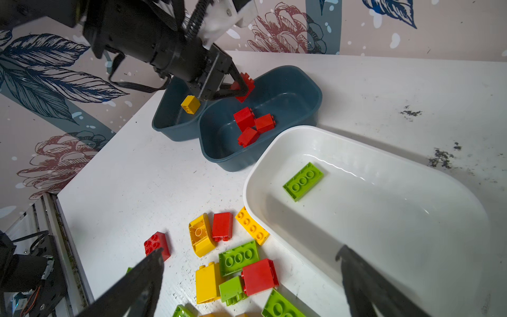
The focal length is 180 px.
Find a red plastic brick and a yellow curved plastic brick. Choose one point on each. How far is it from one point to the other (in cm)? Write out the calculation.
Red plastic brick: at (257, 274), depth ≈ 23.7 cm
Yellow curved plastic brick: at (203, 243), depth ≈ 29.8 cm
Difference in the image plane ≈ 9.0 cm
Depth difference = 29.8 − 23.7 = 6.1 cm
Distance = √(difference in the image plane² + depth difference²) = √(9.0² + 6.1²) = 10.9 cm
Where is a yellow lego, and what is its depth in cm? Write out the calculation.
Location: (245, 222)
Opposite edges: (239, 212), (265, 240)
Span in pixels = √((265 − 239)² + (240 − 212)²) = 38 px
True span ≈ 6.2 cm
Depth = focal length × true span ÷ span in pixels = 180 × 6.2 ÷ 38 = 29.4 cm
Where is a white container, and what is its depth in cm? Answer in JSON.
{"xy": [383, 205], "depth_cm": 25.2}
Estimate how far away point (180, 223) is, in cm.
35.7
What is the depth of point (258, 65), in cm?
54.8
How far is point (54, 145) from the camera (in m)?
0.577
